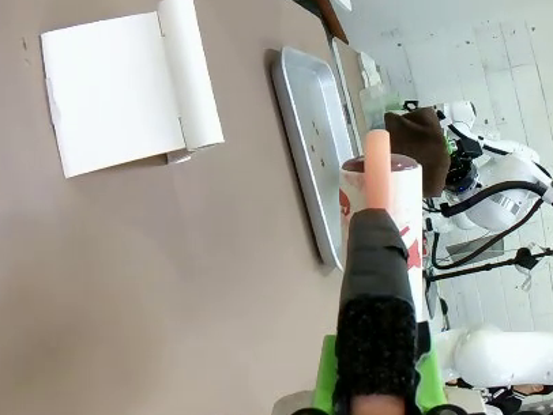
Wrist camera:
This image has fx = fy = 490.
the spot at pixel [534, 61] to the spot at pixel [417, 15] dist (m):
0.93
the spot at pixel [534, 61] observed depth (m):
3.09
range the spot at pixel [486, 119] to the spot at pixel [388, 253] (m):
3.58
